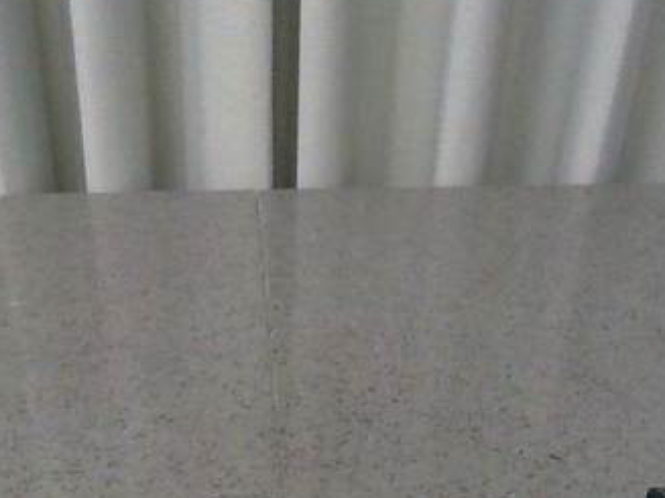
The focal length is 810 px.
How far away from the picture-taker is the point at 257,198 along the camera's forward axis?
25.51 inches

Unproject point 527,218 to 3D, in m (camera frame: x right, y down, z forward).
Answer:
(0.143, -0.021, 0.632)

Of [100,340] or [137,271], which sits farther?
[137,271]

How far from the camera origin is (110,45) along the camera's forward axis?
62.9 cm

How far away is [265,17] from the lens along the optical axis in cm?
62.9

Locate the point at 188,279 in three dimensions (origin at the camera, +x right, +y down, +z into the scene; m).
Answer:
(-0.092, 0.019, 0.511)

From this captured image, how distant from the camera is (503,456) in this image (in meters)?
0.363

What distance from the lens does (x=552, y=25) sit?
0.685 m

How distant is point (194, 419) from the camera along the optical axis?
14.69 inches

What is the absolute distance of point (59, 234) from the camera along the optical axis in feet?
1.855

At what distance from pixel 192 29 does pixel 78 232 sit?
7.32 inches

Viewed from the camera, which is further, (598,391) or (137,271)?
(137,271)

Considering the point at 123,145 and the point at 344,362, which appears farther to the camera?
the point at 123,145

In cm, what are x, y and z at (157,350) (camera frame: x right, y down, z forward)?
(-9.5, 5.5, 43.0)

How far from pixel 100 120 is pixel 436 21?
0.898 feet

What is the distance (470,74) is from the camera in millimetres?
671

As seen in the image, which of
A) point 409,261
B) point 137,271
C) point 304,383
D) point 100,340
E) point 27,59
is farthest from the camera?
point 27,59

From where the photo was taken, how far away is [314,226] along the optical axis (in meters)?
0.598

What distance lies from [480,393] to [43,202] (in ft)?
1.250

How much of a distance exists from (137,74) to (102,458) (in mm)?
387

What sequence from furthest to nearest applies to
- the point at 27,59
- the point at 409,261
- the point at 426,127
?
the point at 426,127 → the point at 27,59 → the point at 409,261

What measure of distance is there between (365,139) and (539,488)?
0.399m

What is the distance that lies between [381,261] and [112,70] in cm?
26.8
